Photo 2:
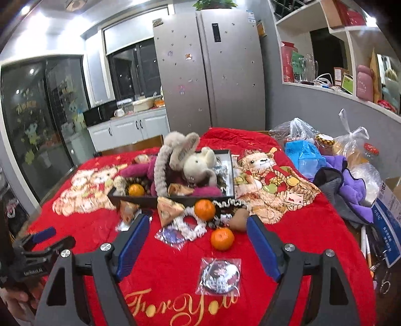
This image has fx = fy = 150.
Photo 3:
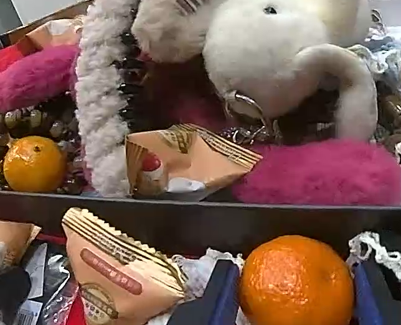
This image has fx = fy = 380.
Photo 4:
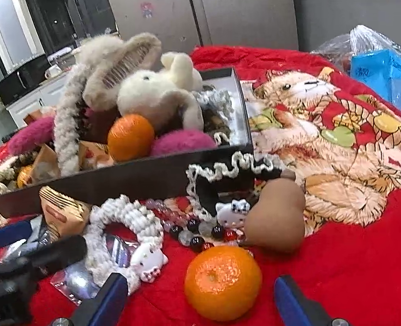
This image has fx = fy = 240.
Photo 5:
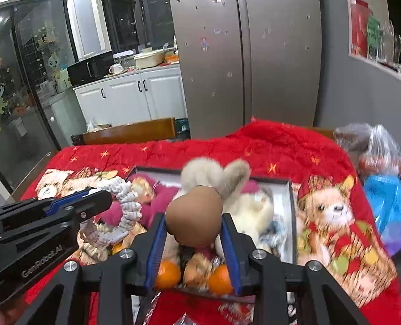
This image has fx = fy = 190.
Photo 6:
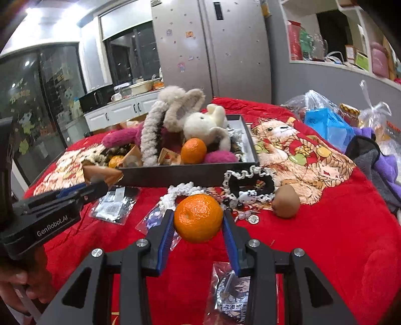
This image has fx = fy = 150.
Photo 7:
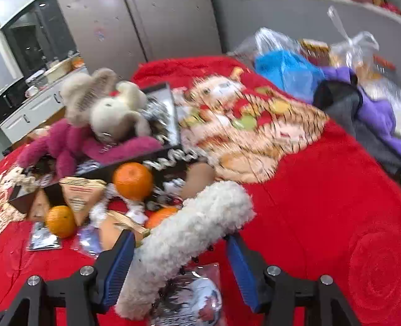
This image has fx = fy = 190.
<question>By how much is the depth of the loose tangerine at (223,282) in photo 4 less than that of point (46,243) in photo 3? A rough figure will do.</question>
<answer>11 centimeters</answer>
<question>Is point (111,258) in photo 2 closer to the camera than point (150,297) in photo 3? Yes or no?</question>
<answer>yes</answer>
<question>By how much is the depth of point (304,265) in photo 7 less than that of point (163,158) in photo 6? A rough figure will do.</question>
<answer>8 centimeters</answer>
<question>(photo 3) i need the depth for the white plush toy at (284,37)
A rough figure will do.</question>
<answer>14 centimeters</answer>
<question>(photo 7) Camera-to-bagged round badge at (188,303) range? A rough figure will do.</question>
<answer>11 centimeters</answer>
